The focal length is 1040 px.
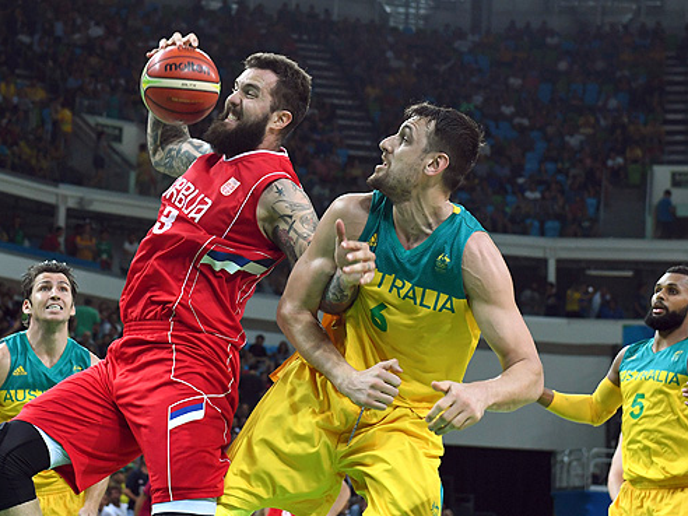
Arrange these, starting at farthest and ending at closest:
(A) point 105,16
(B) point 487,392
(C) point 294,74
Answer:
(A) point 105,16 → (C) point 294,74 → (B) point 487,392

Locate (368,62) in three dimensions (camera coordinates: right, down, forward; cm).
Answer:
(63, -503, 2671)

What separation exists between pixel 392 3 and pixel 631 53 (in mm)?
6480

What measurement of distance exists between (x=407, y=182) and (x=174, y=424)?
1315mm

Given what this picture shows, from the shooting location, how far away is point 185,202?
14.4ft

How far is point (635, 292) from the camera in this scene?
2159 centimetres

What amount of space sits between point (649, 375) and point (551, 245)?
15.4 m

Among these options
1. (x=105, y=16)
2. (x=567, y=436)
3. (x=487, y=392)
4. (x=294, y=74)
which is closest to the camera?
(x=487, y=392)

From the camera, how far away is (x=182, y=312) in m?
4.20

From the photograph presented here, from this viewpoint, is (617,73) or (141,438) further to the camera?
(617,73)

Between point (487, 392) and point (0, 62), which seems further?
point (0, 62)

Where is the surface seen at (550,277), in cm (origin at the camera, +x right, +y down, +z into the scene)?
(429, 41, 2172)

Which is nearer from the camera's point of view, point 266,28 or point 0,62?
point 0,62

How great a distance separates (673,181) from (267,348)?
987 centimetres

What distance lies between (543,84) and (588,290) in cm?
710

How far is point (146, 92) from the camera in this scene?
16.4 ft

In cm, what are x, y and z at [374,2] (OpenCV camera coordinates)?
(82, -698, 2834)

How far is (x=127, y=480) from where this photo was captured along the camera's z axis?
1253 cm

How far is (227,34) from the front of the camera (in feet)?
83.3

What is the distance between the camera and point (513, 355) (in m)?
3.93

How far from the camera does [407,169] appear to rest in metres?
4.13

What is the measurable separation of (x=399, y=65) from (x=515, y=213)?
6.41 metres

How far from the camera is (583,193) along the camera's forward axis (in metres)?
22.9
